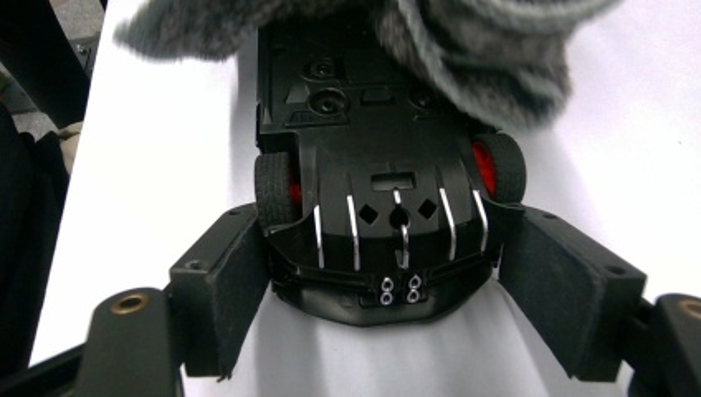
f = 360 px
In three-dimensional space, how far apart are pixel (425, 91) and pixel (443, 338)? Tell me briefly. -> distance from pixel (425, 91) to pixel (443, 338) is roughly 6.7 cm
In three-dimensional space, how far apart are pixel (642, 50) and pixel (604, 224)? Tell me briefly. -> distance from pixel (642, 50) to pixel (604, 224) is roughly 9.2 cm
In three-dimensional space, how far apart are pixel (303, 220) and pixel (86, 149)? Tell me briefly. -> distance from pixel (303, 220) to pixel (86, 149) is roughly 11.5 cm
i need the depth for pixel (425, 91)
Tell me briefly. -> The camera is separated from pixel (425, 91) by 9.2 cm.
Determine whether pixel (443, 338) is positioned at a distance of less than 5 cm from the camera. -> nope
